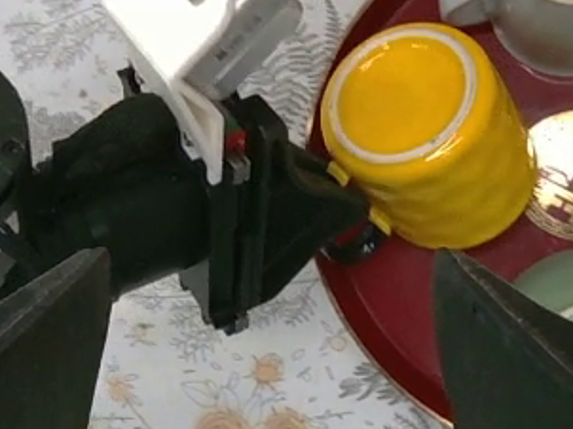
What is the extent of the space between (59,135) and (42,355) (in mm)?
429

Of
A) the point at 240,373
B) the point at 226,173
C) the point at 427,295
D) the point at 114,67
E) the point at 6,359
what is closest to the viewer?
the point at 6,359

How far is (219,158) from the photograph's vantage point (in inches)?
9.66

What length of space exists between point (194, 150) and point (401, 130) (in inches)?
4.10

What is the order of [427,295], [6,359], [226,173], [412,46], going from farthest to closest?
[427,295]
[412,46]
[226,173]
[6,359]

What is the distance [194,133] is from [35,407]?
143mm

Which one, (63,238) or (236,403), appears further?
(236,403)

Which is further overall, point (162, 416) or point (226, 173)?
point (162, 416)

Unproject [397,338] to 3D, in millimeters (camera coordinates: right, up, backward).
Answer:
(63, -71, -433)

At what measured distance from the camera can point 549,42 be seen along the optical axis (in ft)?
1.21

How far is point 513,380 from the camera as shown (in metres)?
0.10

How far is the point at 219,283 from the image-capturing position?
0.948ft

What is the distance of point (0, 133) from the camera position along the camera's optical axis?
0.20 metres

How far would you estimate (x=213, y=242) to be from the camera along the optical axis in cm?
27.2

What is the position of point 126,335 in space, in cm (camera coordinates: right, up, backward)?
(-10.5, -7.8, -49.2)

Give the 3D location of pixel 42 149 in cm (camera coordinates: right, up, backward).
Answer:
(-17.0, 4.6, -51.6)

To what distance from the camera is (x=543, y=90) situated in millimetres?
413

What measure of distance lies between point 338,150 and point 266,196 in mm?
74

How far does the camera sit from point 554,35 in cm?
36.0

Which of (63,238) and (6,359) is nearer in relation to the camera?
(6,359)

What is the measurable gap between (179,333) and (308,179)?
0.21m

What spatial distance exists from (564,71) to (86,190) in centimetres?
27.2

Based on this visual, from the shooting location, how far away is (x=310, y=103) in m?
0.46
